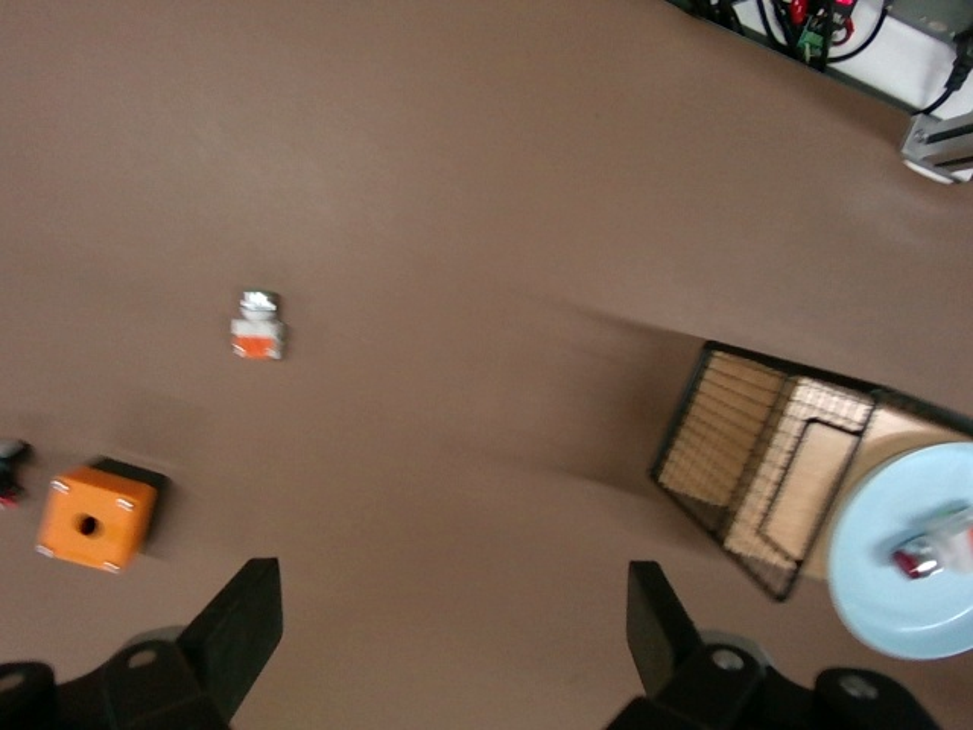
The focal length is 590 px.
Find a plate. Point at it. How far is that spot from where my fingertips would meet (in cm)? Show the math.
Where the fingertips would meet: pixel (454, 594), depth: about 16.4 cm
Plate: pixel (909, 619), depth: about 49.7 cm
Forward = object depth - fingertip depth = 49.7 - 16.4 = 33.3 cm
Right of the fingertips: about 36.6 cm
Down from the fingertips: about 14.9 cm
Straight-line distance = sqrt(forward^2 + right^2 + down^2) = sqrt(33.3^2 + 36.6^2 + 14.9^2) = 51.7 cm
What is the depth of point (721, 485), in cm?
50.0
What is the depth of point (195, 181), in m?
0.547
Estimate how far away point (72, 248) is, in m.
0.549
